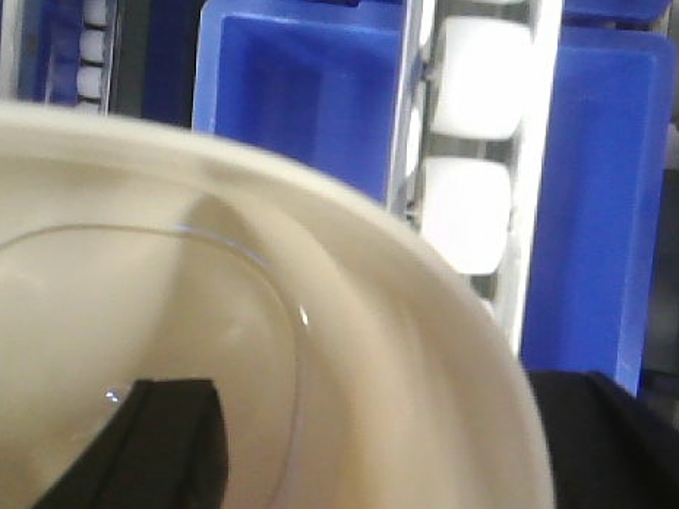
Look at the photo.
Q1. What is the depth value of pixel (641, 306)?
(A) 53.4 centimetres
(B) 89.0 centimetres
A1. (A) 53.4 centimetres

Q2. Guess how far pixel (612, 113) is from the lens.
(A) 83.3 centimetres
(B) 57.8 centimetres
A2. (B) 57.8 centimetres

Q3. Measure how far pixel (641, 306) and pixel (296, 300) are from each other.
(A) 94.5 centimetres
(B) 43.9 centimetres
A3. (B) 43.9 centimetres

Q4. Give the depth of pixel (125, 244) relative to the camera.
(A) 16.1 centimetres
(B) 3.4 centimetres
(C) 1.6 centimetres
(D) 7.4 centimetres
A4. (A) 16.1 centimetres

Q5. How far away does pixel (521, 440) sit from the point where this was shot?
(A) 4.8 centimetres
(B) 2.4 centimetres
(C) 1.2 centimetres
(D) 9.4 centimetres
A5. (D) 9.4 centimetres

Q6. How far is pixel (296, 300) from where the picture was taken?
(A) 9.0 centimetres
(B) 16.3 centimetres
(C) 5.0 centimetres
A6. (B) 16.3 centimetres

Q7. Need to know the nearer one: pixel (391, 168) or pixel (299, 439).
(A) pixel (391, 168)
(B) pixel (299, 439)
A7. (B) pixel (299, 439)

